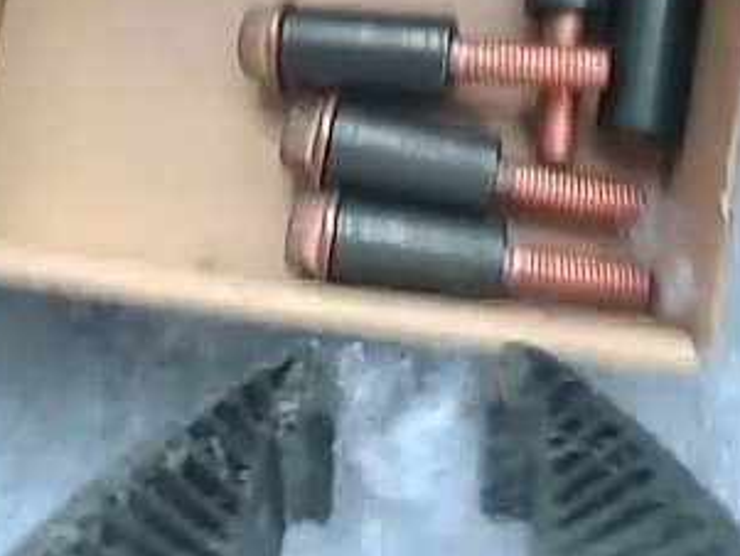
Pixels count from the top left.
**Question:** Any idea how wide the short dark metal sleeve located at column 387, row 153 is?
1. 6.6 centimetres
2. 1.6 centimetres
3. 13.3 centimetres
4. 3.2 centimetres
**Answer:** 2. 1.6 centimetres

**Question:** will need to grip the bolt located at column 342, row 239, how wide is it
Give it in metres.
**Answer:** 0.015 metres

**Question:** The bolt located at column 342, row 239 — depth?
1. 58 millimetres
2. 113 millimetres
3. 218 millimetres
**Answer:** 3. 218 millimetres

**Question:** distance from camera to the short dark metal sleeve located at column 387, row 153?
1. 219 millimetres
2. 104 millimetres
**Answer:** 1. 219 millimetres

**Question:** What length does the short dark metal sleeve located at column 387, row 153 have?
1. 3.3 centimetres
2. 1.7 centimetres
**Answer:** 1. 3.3 centimetres

